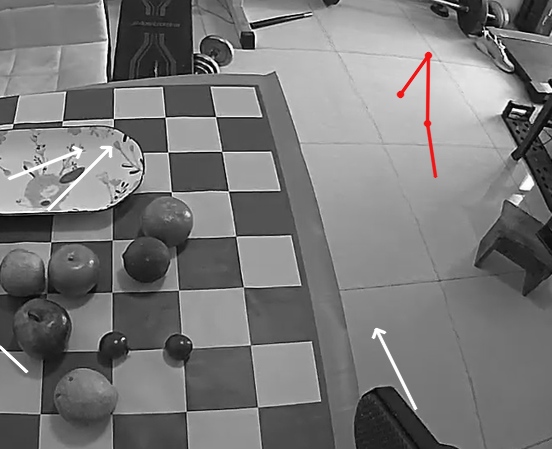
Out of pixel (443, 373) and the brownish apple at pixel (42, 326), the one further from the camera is pixel (443, 373).
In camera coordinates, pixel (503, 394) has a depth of 1.4 meters.
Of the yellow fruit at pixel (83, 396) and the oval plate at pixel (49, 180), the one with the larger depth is the oval plate.
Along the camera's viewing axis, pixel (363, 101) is 2.1 meters out.
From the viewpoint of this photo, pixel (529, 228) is 1.6 meters away.
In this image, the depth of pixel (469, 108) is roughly 2.2 meters.
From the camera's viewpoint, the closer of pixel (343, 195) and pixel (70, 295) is pixel (70, 295).
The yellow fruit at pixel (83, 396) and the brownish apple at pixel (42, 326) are 0.1 meters apart.
